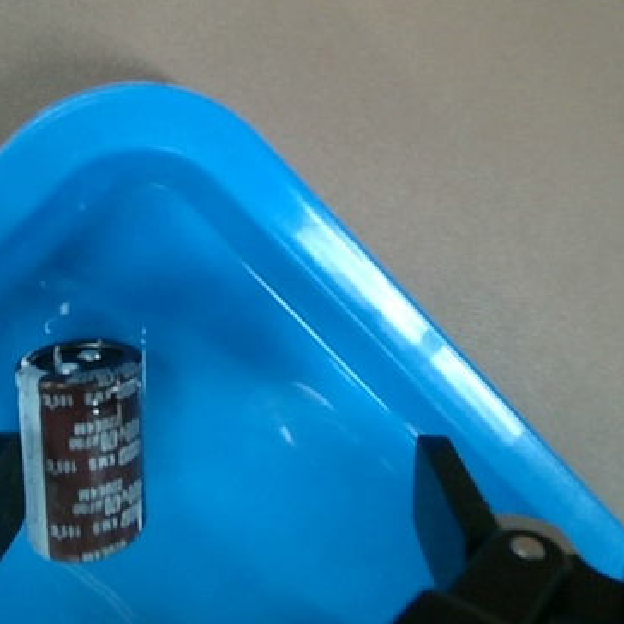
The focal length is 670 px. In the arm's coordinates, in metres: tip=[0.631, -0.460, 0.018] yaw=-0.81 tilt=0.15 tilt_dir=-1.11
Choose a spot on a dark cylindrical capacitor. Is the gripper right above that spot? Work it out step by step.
Dark cylindrical capacitor: pixel (81, 388)
Where the gripper would land: (212, 431)
Error right in the image: about -0.032 m
Error up in the image: about 0.026 m
Image right, in the arm's axes = (cos(yaw), sin(yaw)) = (cos(-0.81), sin(-0.81)) = (0.689, -0.724)
Image up, in the arm's axes = (-sin(yaw), cos(yaw)) = (0.724, 0.689)
Move = error right * image right + error up * image up = -0.032 * (0.689, -0.724) + 0.026 * (0.724, 0.689) = (-0.003, 0.041) m
New position = tip + move = (0.631, -0.460) + (-0.003, 0.041) = (0.628, -0.419) m
Length of the move = sqrt((-0.003)^2 + 0.041^2) = 0.041 m
Lined up (within 0.02 m)? 0.041 >= 0.02, so no
